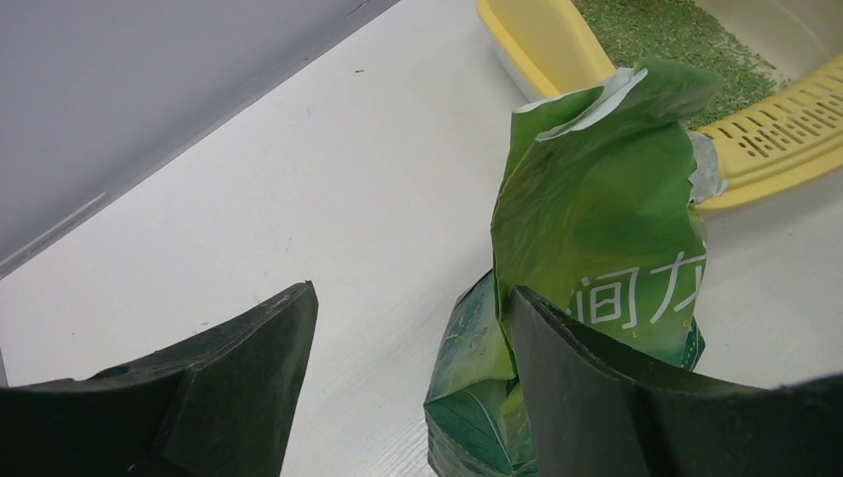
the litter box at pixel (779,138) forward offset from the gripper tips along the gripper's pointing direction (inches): 7.1
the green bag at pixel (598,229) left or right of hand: right
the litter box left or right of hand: right
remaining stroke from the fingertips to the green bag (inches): 1.7
